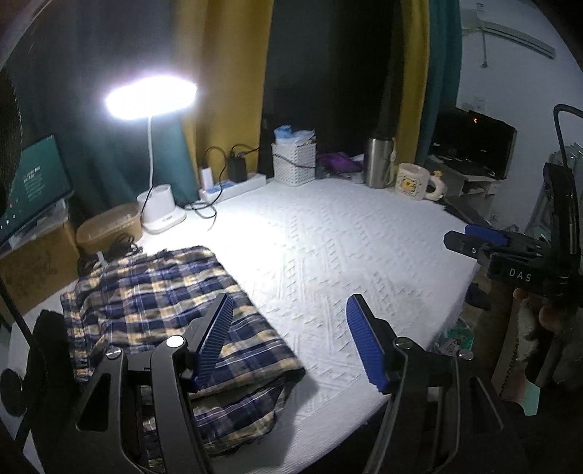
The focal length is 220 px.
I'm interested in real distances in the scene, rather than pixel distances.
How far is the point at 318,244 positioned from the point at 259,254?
0.109m

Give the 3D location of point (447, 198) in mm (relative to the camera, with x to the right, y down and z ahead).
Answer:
(459, -126, 525)

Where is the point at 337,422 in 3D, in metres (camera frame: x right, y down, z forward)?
(0.048, 0.184, 0.169)

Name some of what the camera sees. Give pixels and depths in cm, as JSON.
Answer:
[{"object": "folded plaid pants", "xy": [164, 309], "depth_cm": 23.8}]

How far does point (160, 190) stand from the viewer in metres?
0.458

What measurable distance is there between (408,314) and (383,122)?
85.8 centimetres

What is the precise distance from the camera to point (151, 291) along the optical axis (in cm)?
25.0

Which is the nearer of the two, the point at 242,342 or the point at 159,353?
the point at 159,353

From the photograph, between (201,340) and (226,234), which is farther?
(226,234)

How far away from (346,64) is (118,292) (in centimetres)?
97.1

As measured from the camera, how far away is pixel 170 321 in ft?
0.732

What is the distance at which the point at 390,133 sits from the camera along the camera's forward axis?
0.822 meters

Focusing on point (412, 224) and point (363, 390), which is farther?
point (412, 224)

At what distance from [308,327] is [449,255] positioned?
13.08 inches

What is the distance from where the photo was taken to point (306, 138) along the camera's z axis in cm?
56.0

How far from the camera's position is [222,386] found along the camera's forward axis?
0.170m

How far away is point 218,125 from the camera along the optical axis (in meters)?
0.499

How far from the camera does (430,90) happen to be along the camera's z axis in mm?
695
